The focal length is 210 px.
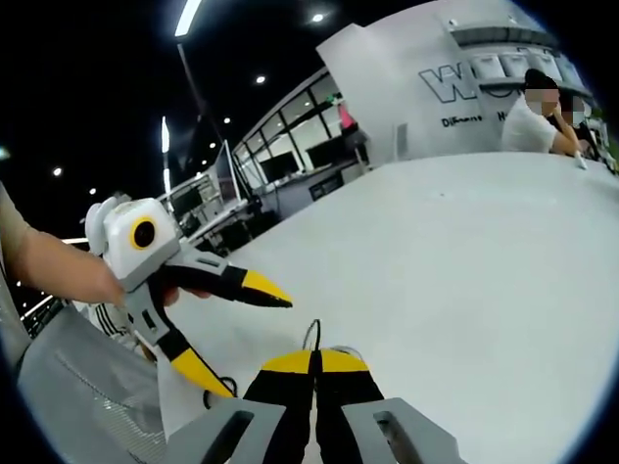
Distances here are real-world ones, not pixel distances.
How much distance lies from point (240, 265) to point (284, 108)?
164.67 inches

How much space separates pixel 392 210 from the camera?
40.7 cm

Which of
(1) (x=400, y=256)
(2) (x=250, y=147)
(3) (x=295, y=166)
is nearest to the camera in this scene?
(1) (x=400, y=256)

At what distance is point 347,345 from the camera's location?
0.527 feet

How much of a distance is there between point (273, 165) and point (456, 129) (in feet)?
7.549

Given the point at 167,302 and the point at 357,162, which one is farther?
the point at 357,162

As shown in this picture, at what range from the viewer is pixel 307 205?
2180mm

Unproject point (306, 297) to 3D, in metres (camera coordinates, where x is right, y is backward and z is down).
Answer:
(-0.005, -0.254, 0.083)

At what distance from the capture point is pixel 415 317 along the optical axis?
0.156m

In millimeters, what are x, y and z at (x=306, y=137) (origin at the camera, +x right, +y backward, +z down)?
(-73, -3806, -1876)

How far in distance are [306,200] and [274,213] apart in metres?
0.597

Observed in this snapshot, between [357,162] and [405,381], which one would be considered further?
[357,162]

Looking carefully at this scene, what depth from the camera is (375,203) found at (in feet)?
1.631

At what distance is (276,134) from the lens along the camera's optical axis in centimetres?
418.2

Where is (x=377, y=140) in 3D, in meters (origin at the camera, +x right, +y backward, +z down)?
(0.810, -2.234, -1.116)

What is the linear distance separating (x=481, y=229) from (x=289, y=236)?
41.7 cm

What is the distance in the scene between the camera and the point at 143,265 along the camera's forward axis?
137 millimetres

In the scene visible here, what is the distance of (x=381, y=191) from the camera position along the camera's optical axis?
58.0 centimetres

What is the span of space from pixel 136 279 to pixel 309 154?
3.686 m

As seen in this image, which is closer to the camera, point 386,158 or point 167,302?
point 167,302

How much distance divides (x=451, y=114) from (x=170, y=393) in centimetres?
268.9

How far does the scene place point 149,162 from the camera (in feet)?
10.073

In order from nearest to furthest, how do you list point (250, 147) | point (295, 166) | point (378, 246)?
point (378, 246) → point (295, 166) → point (250, 147)
